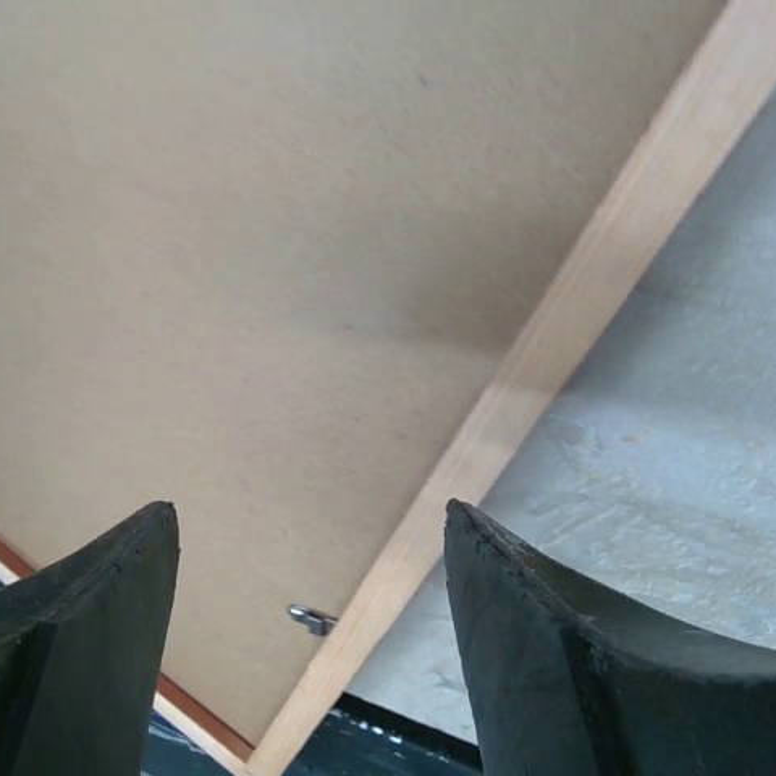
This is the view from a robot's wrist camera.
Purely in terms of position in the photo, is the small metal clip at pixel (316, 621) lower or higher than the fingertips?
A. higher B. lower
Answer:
B
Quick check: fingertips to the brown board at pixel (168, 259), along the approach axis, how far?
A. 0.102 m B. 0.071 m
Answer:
A
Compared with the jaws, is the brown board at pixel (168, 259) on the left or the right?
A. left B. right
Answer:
A
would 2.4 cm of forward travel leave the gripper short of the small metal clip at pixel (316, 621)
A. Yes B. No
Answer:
A
